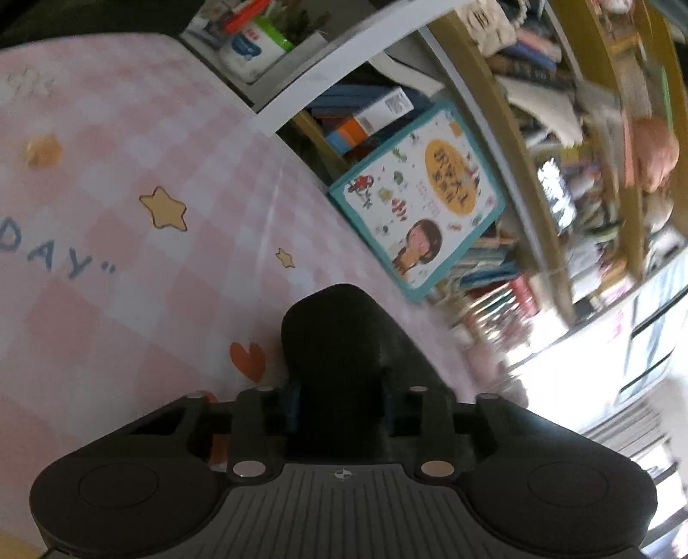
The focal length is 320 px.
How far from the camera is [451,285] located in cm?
68.6

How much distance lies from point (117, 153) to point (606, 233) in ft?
2.706

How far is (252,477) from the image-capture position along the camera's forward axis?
0.184ft

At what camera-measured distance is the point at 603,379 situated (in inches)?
80.90

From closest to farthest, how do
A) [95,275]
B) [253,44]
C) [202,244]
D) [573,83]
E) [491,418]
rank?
[491,418] < [95,275] < [202,244] < [253,44] < [573,83]

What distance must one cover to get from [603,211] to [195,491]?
0.872 meters

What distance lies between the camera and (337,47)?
33.2 cm

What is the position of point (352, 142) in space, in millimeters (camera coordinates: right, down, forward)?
(11, -236, 450)

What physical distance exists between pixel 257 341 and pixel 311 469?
122 millimetres

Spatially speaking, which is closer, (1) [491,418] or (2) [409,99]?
(1) [491,418]

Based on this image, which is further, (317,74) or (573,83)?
(573,83)

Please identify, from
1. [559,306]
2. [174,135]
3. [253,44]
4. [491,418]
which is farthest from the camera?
[559,306]

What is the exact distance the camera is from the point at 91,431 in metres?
0.076

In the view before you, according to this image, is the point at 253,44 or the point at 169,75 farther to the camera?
the point at 253,44

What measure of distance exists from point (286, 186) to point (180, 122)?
0.140 meters

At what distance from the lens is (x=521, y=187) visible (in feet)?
1.902

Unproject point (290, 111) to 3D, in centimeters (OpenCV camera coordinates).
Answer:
(-7.6, -25.7, 38.8)

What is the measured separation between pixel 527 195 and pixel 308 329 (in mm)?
621

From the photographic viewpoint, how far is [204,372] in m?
0.133

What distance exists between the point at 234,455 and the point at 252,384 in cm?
9.4

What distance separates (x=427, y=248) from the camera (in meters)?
0.503

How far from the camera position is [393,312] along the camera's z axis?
403 millimetres

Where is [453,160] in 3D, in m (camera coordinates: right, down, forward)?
(0.179, -0.226, 0.478)
